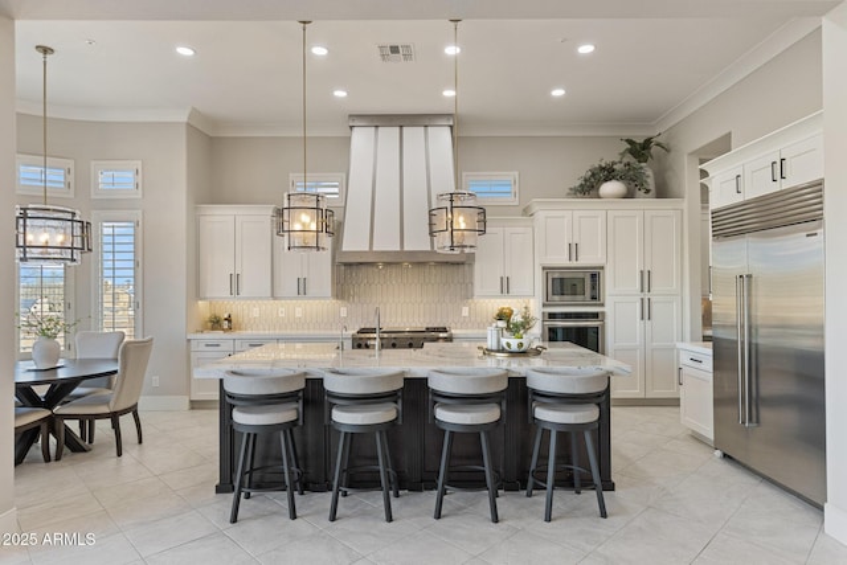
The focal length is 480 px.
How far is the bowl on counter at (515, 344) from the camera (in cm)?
391.8
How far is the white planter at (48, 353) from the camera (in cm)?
434.8
